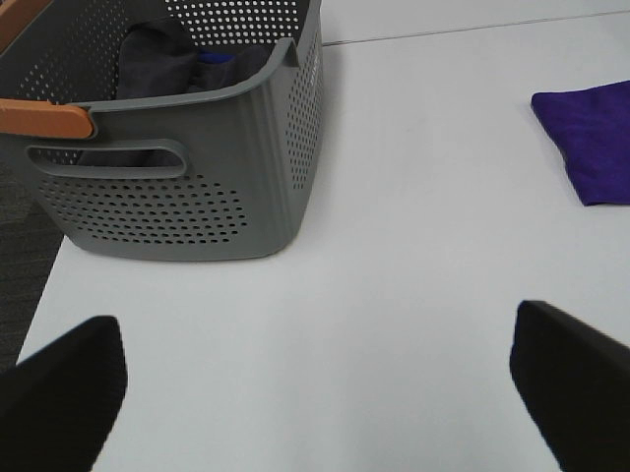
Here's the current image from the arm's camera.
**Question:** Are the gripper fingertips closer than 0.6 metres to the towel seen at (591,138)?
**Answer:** Yep.

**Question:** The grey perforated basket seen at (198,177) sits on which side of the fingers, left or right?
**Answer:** Left.

